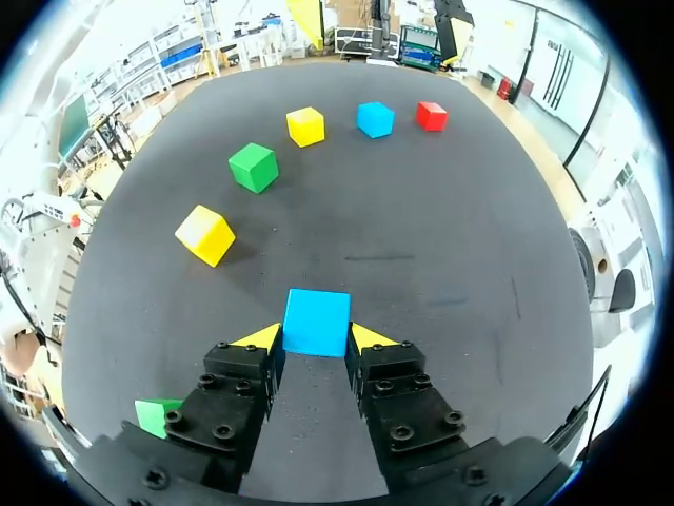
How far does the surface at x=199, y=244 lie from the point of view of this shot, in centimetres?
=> approx. 13 centimetres
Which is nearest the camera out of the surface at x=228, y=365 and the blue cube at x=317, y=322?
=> the surface at x=228, y=365
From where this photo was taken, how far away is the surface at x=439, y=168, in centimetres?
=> approx. 20 centimetres
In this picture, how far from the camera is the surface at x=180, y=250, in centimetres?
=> approx. 17 centimetres
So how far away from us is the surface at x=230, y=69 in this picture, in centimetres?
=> approx. 273 centimetres
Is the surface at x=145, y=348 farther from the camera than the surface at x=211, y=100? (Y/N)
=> N
